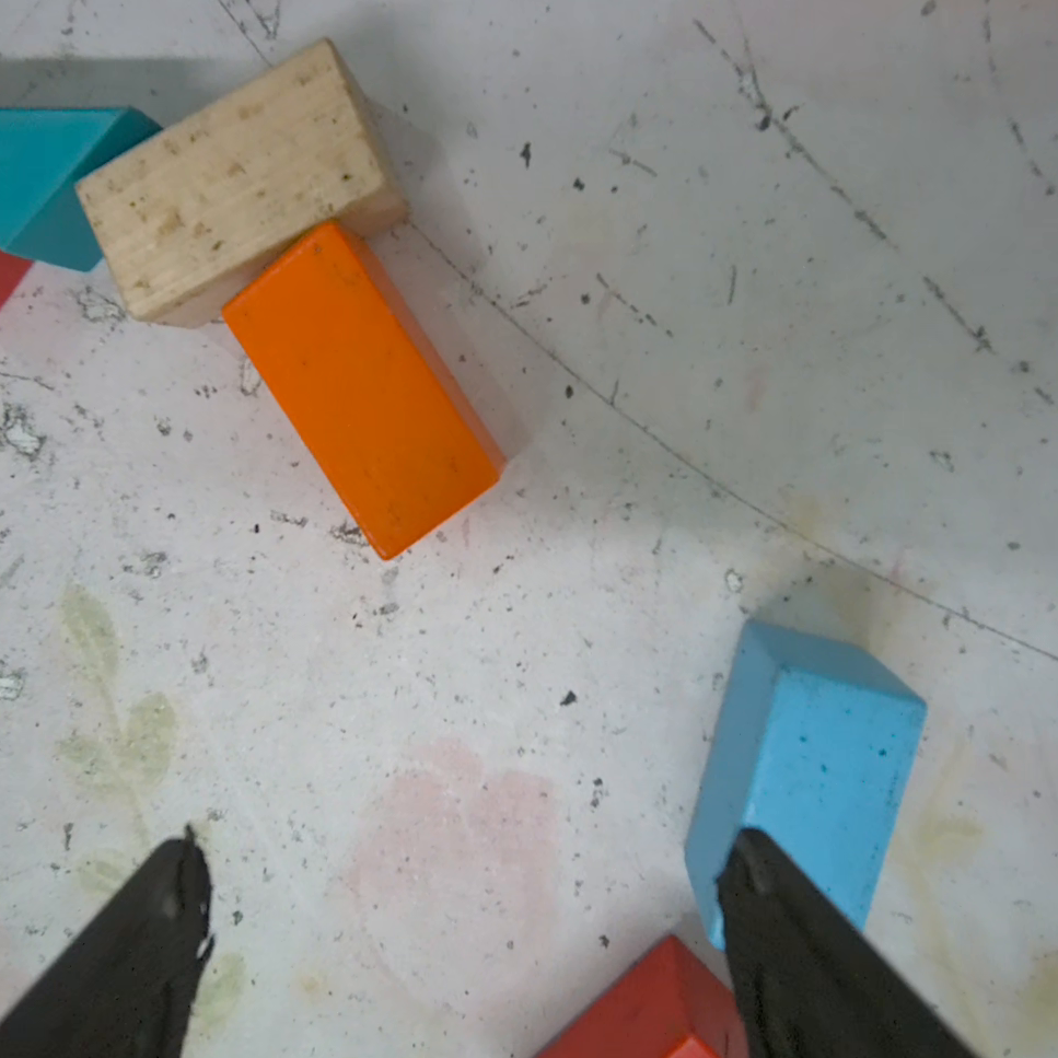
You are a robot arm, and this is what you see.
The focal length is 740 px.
What is the longest measurement of the plain-wood block @ 271,164?
around 60 mm

I'd like to know the distance between the teal triangle @ 9,160 and the orange block @ 351,370.
around 83 mm

need width of the orange block @ 351,370
around 31 mm

In the real world, how long is the orange block @ 351,370?
around 59 mm

Estimate depth: the plain-wood block @ 271,164.
around 146 mm

